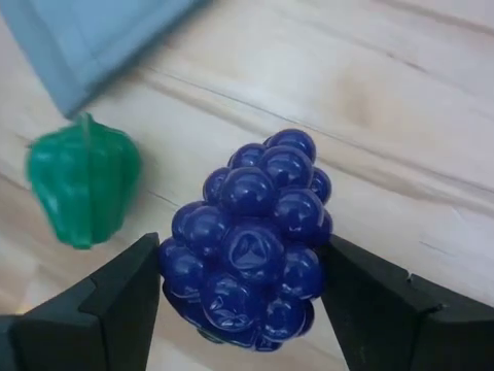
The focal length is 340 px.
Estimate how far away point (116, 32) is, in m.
0.157
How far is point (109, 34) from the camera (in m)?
0.158
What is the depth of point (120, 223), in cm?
15.5
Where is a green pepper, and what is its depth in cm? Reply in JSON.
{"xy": [84, 164], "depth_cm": 13.1}
